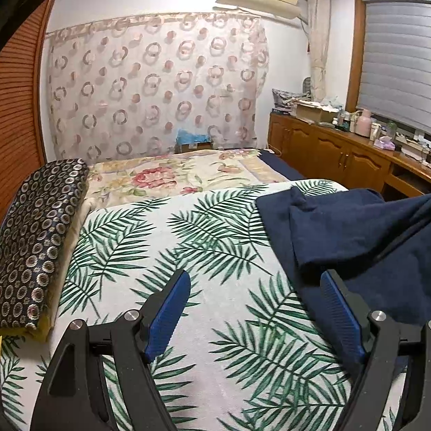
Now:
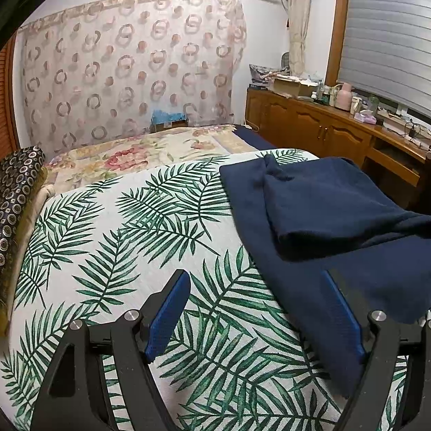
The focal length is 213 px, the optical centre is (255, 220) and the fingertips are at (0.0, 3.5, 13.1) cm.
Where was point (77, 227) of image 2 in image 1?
[129, 243]
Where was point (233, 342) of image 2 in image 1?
[289, 346]
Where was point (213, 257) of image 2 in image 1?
[267, 277]
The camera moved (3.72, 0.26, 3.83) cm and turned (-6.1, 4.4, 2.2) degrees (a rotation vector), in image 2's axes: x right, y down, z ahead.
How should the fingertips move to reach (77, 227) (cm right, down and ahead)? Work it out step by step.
Match in image 1: (129, 243)
Lens distortion: too large to triangulate
Depth by eye ~ 19.6 cm
Right of the camera ~ -22.1 cm
Down from the camera ~ 1.0 cm
Offset = (right, down, depth) - fingertips = (-22.1, 1.0, 19.6) - (0.0, 3.5, 13.1) = (-22.1, -2.5, 6.5) cm
Would closing now pinch that exact spot? no
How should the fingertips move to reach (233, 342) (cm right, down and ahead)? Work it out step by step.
Match in image 1: (289, 346)
Lens distortion: too large to triangulate
Depth by eye ~ 13.9 cm
Right of the camera ~ -1.6 cm
Down from the camera ~ 9.1 cm
Offset = (right, down, depth) - fingertips = (-1.6, 9.1, 13.9) - (0.0, 3.5, 13.1) = (-1.6, 5.6, 0.8) cm
Would closing now pinch that exact spot? no
